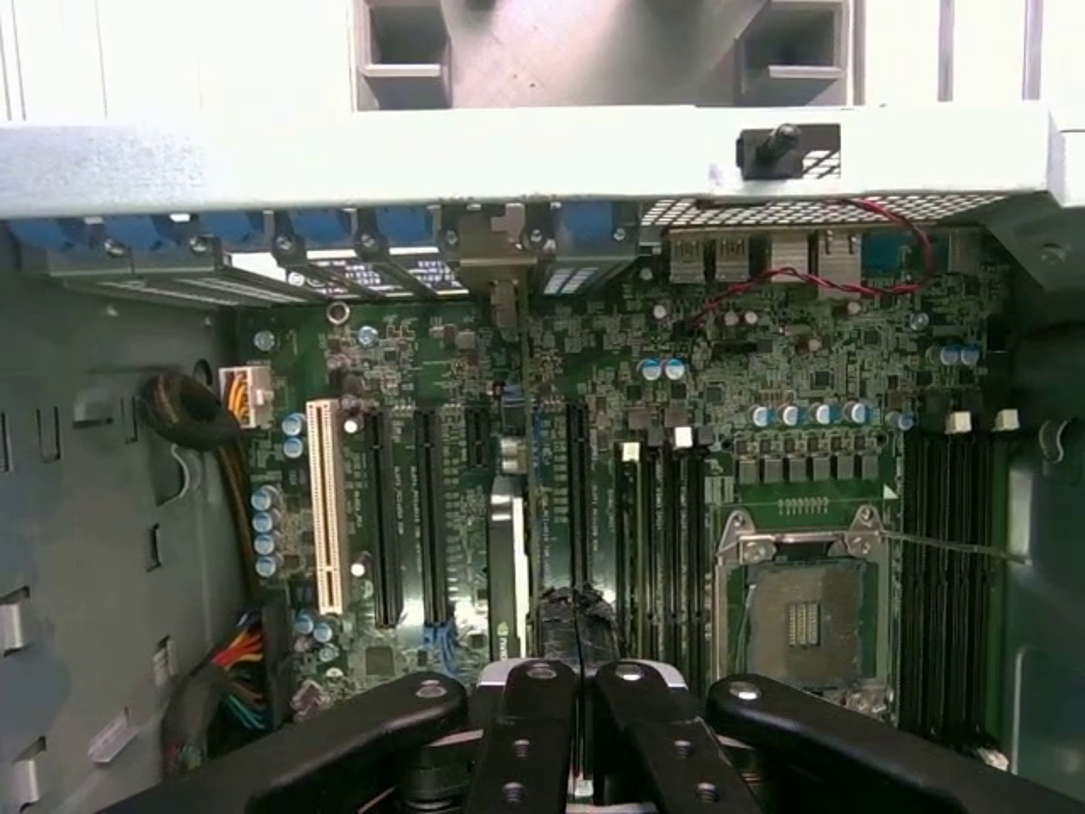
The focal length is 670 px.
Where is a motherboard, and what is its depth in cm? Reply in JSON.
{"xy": [680, 458], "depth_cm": 27.6}
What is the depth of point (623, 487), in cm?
27.7
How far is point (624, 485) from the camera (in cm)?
27.5
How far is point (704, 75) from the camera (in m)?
0.281
